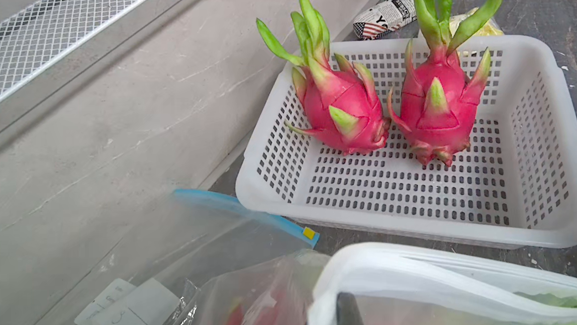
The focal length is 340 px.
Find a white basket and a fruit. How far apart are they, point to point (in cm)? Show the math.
White basket: at (511, 194), depth ≈ 40.2 cm
Fruit: at (339, 99), depth ≈ 42.5 cm
Offset across the image ≈ 23.4 cm
Depth offset = 42.5 - 40.2 = 2.3 cm
Straight-line distance = √(offset across the image² + depth offset²) = √(23.4² + 2.3²) = 23.5 cm
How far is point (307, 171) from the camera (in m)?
0.484
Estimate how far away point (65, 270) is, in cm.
43.0
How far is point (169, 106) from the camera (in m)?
0.475
